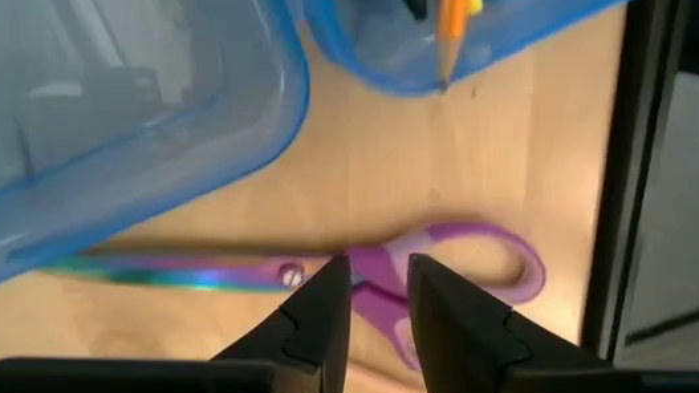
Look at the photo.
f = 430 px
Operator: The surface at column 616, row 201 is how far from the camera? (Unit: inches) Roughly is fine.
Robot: 9 in.
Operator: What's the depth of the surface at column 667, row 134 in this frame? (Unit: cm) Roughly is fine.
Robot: 22 cm.
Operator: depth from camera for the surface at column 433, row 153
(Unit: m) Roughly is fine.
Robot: 0.18 m.
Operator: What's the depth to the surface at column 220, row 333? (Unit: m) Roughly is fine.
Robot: 0.17 m.
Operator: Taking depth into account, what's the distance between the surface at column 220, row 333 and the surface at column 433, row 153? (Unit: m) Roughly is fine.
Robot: 0.11 m.
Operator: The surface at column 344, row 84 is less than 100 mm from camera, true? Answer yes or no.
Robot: No.
